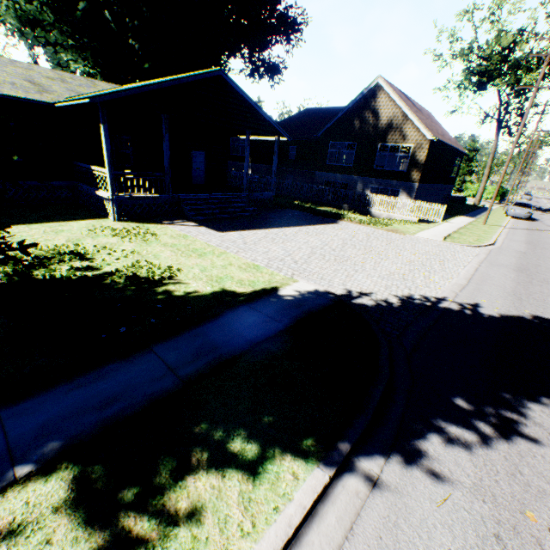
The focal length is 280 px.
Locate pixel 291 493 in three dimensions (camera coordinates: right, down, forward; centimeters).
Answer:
(16, 214, 269)

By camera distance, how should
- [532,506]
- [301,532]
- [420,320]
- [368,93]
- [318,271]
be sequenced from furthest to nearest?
[368,93] → [318,271] → [420,320] → [532,506] → [301,532]

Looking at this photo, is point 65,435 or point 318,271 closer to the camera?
point 65,435

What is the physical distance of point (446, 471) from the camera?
10.4 ft

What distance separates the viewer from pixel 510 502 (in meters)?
2.91

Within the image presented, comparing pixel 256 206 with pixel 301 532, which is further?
pixel 256 206

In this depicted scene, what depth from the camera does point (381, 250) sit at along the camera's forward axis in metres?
11.7

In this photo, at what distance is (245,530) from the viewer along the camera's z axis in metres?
2.39

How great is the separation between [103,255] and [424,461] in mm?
8827

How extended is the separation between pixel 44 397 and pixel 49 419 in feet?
1.35

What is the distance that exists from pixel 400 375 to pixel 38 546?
462 centimetres

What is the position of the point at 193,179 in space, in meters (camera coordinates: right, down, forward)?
(-5.76, -6.79, 19.50)

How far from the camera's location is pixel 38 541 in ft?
7.20

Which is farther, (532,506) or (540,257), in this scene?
(540,257)

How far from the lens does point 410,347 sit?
5.30 metres

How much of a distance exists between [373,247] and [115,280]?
9835mm

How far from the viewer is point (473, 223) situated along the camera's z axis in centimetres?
2152

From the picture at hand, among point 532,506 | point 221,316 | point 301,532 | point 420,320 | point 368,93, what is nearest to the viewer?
point 301,532

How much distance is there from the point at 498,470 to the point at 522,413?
1.31 metres

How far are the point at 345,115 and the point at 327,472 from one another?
2879 centimetres

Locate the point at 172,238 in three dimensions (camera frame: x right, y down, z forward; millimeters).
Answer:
(-3918, -1393, 10492)

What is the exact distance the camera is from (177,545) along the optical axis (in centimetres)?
226

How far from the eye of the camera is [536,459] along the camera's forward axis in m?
3.39
